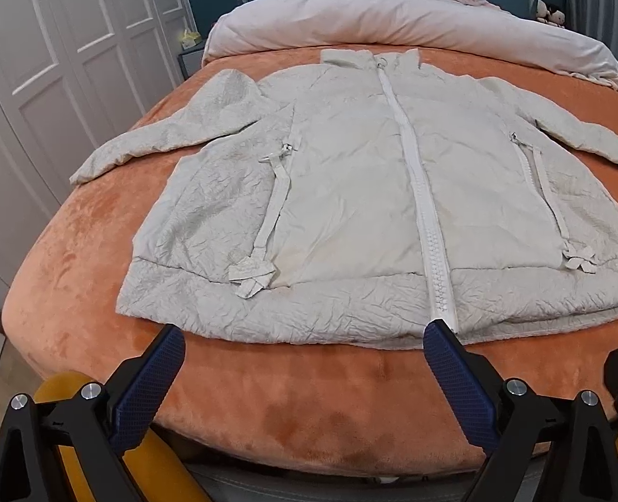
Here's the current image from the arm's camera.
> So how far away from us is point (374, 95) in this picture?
About 0.434 metres from the camera.
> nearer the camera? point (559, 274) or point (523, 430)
Point (523, 430), by the look of it.
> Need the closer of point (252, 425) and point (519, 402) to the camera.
I'd say point (519, 402).
